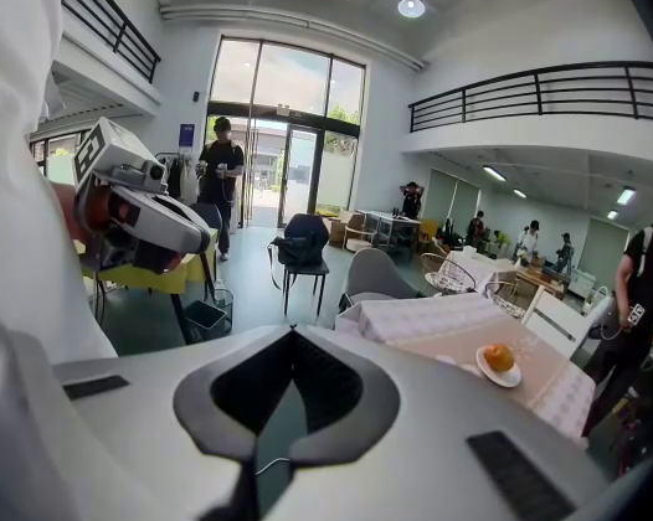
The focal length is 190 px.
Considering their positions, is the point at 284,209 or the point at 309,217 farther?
the point at 284,209

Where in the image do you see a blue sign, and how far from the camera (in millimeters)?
(186, 134), 2463 millimeters

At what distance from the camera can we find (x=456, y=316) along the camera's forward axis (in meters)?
0.629

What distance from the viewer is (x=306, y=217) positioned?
175.8cm

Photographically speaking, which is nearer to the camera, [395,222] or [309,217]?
[309,217]

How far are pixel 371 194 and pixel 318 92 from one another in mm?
2699

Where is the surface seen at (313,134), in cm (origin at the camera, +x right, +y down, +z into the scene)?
(-22.6, -282.0, 363.8)

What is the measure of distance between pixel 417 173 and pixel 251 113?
4.378 metres

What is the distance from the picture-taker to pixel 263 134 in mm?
3320

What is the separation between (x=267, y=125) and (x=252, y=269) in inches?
125.27

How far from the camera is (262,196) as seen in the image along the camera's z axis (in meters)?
3.872

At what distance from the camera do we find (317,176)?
4.017 metres

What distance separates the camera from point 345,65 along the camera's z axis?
10.154ft

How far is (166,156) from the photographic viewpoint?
93.91 inches

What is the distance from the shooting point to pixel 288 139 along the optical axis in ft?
11.452

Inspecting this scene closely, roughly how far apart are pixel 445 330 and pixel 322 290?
125.1 cm

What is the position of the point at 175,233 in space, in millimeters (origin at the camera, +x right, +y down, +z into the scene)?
(-126, -20, 126)

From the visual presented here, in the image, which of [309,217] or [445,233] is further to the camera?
[445,233]

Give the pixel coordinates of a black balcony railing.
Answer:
(546, 89)
